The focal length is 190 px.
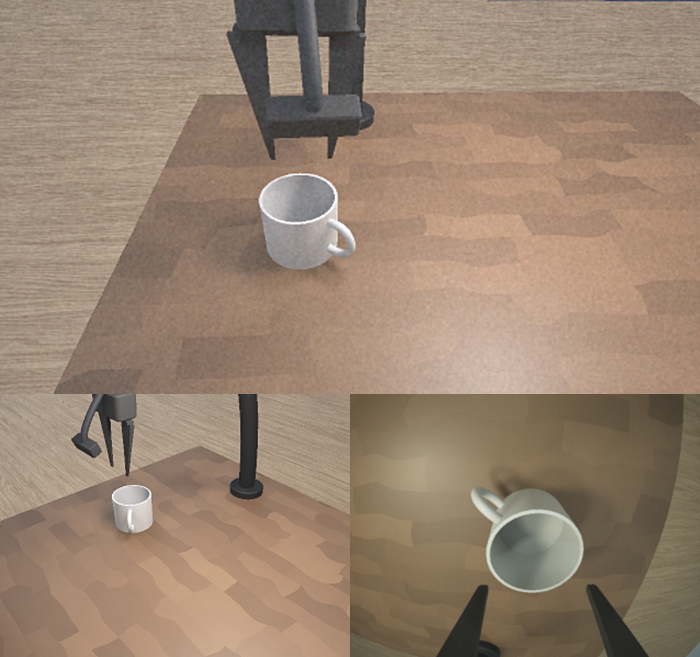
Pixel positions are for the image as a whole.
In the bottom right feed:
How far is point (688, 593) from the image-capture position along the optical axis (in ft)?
5.549

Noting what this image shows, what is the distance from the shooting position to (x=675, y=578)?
5.044 ft

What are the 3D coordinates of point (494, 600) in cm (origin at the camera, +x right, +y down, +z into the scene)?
(-5.0, 12.4, 30.2)

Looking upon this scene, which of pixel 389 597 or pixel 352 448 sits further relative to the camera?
pixel 389 597

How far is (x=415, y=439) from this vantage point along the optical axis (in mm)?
196

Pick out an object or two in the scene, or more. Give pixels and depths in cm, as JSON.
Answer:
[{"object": "mug", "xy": [529, 539], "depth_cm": 25.4}]

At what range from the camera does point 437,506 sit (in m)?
0.233

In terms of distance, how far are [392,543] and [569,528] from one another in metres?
0.259

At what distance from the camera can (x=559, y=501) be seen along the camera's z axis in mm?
239

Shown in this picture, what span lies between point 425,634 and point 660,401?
2.009 feet

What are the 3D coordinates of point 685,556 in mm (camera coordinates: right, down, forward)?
(1571, 315, 1432)

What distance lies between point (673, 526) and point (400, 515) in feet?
5.760

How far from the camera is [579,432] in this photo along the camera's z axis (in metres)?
0.205

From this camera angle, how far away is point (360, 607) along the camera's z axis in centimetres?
31.9

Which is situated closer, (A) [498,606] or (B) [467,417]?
(B) [467,417]

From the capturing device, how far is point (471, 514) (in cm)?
24.0

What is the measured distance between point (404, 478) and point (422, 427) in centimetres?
7.2
